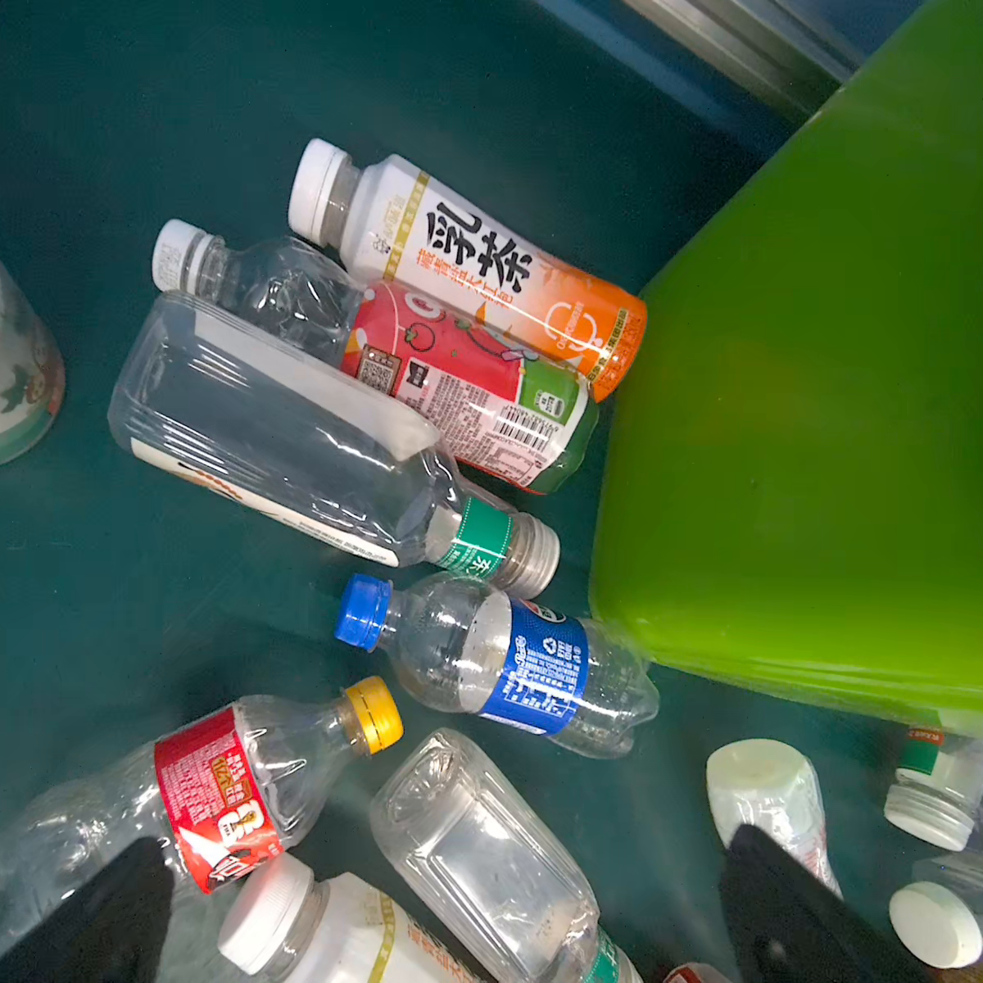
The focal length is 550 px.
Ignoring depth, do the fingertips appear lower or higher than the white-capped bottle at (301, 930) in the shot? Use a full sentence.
In the shot, the fingertips appear higher than the white-capped bottle at (301, 930).
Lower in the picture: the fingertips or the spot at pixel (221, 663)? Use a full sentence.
The fingertips are lower in the picture.
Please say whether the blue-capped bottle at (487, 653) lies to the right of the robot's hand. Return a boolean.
True
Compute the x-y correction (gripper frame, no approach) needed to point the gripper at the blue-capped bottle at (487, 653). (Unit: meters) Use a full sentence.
The sideways and vertical offset from the gripper's axis to the blue-capped bottle at (487, 653) is 0.02 meters to the right and 0.06 meters down.
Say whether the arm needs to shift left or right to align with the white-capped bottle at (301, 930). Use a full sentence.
The white-capped bottle at (301, 930) lies to the gripper's left.
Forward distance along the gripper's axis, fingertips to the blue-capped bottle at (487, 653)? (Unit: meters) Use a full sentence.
Moving straight along its axis, the tool tip reaches the level of the blue-capped bottle at (487, 653) after 0.13 meters.
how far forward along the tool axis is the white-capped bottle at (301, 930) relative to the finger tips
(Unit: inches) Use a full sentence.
For the fingertips to be even with the white-capped bottle at (301, 930), the arm must advance 3 inches.
